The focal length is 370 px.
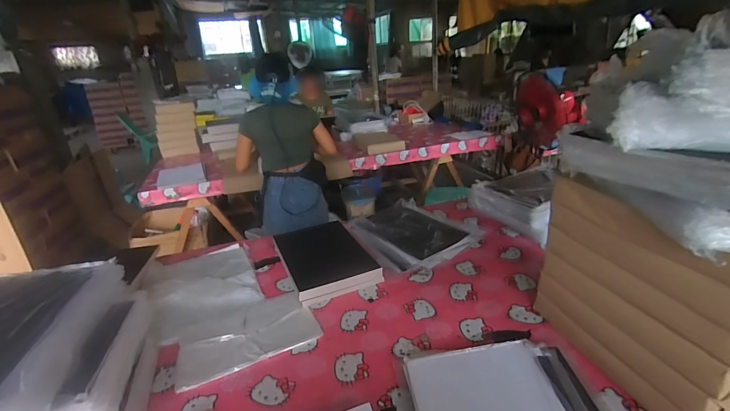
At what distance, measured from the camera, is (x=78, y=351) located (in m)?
0.635

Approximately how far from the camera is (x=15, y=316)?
2.092ft

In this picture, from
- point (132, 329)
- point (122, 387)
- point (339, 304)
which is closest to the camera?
point (122, 387)

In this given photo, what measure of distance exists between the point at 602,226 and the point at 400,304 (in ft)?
1.744

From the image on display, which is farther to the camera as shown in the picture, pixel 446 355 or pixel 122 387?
pixel 446 355

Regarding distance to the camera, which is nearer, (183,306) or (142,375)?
(142,375)

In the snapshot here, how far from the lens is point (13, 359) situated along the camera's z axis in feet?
1.793

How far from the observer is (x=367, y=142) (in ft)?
8.985

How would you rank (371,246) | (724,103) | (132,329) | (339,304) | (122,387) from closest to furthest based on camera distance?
1. (724,103)
2. (122,387)
3. (132,329)
4. (339,304)
5. (371,246)

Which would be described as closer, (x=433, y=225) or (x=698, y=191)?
(x=698, y=191)

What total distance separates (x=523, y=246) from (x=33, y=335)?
50.89 inches

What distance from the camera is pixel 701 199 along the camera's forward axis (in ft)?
1.575

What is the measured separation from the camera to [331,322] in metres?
0.969

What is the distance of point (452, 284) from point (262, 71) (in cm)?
142.8

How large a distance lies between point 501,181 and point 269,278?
3.014 feet

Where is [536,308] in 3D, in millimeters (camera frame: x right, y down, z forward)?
(448, 269, 954)

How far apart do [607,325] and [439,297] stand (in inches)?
16.12

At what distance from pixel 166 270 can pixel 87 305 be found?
0.576 metres

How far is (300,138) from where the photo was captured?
6.703ft

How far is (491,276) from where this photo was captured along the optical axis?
44.31 inches

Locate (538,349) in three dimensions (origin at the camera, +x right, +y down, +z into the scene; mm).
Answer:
(376, 312, 791)

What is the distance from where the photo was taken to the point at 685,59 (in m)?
0.451

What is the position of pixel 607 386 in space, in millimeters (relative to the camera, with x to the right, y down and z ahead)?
(494, 368, 746)
